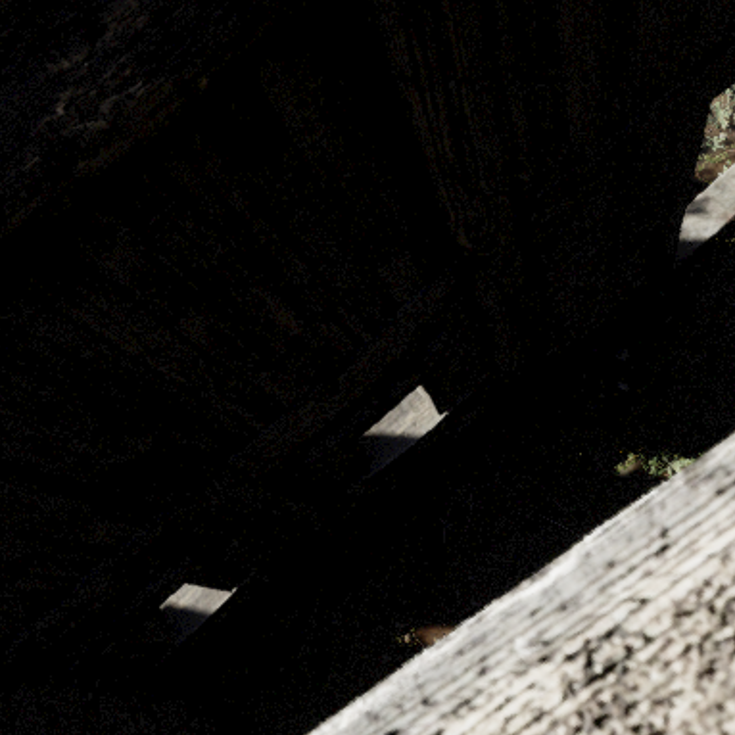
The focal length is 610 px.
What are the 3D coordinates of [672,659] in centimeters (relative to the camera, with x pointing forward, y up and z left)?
(38, -17, -18)

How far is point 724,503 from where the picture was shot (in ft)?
1.29

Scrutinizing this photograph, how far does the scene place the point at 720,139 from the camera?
21.8 ft

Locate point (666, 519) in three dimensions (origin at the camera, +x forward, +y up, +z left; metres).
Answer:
(0.40, -0.10, -0.19)

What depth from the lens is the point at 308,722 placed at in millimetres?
5942

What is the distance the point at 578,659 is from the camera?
0.40 meters

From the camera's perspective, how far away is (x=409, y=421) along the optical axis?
5.57 m

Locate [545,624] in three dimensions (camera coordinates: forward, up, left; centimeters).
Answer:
(40, -16, -11)

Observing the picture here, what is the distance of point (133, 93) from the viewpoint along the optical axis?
179cm

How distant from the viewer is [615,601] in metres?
0.40

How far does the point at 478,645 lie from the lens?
41 centimetres

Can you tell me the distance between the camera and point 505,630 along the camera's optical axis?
0.41 metres
